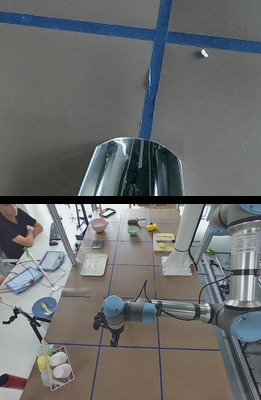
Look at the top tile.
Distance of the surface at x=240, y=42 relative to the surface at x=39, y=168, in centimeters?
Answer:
20.1 cm
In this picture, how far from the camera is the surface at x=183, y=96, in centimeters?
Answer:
35.0 cm
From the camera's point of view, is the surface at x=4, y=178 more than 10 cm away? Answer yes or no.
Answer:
Yes
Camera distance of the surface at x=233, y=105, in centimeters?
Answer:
34.7 cm
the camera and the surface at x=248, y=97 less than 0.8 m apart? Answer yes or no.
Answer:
Yes
